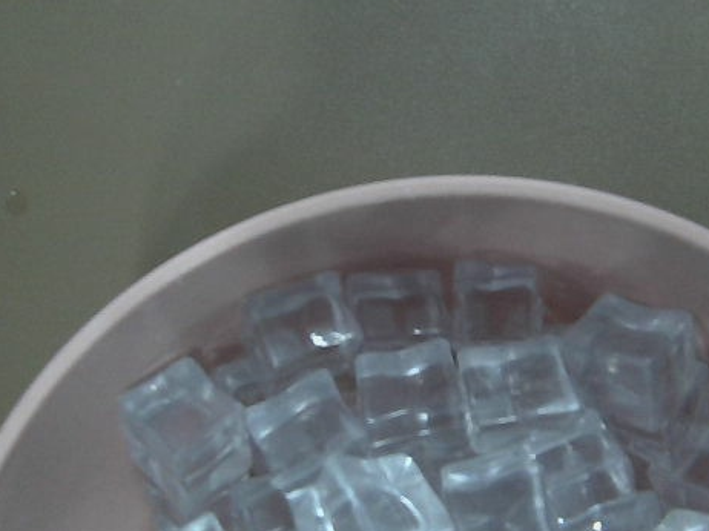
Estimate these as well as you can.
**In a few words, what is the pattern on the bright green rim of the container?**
The rim is plain pale pink.

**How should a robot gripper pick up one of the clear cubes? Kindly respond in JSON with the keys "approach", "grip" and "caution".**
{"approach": "Descend from above into the open container towards a cube on top of the pile.", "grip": "Close gently on two opposite sides of the cube.", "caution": "The cubes are transparent and closely packed, so their edges may be hard to detect and neighbouring cubes may shift."}

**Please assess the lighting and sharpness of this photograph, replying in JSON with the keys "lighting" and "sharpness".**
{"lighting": "Rather dim and muted, with a few bright highlights", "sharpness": "Somewhat soft and grainy"}

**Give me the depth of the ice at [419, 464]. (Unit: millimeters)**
158 millimetres

